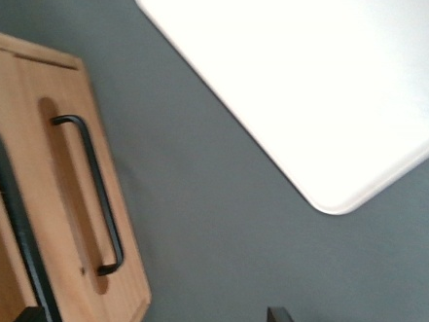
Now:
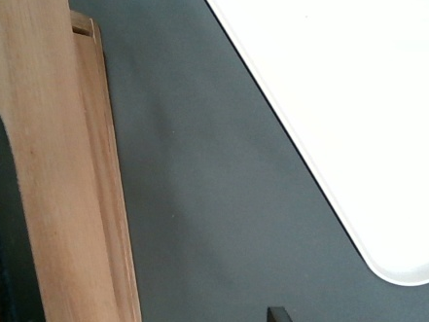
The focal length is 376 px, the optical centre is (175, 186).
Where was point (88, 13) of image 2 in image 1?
[72, 55]
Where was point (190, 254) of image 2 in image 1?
[181, 227]
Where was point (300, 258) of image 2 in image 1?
[263, 211]
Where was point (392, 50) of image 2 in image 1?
[296, 51]
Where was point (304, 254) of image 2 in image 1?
[266, 207]
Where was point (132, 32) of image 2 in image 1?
[110, 64]
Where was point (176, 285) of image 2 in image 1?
[174, 255]
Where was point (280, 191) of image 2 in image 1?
[240, 163]
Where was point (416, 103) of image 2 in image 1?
[319, 84]
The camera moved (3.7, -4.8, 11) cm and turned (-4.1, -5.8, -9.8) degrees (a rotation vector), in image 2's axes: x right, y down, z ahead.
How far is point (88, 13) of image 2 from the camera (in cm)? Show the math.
Same point in image 1: (72, 55)
Lens distortion: small
With the camera's turn undone = (72, 55) rotated by (4.1, 5.8, 9.8) degrees = (135, 14)
Parallax in x = 135 - 88 = 47 px
Pixels from centre = 135 - 175 = -40 px
Depth = (focal length × move right - pixels from centre × move ahead) / parallax = (376 × 3.7 - (-40) × 11) / 47 = (1391.2 - (-440)) / 47 = 1831.2 / 47 = 39.0 cm
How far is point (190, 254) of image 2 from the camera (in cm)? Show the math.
Same point in image 1: (181, 227)
Lens distortion: small
With the camera's turn undone = (181, 227) rotated by (4.1, 5.8, 9.8) degrees = (214, 204)
Parallax in y = 204 - 254 = -50 px
Pixels from centre = 204 - 186 = 18 px
Depth = (focal length × move down - pixels from centre × move ahead) / parallax = (376 × (-4.8) - 18 × 11) / (-50) = (-1804.8 - 198) / (-50) = -2002.8 / (-50) = 40.1 cm
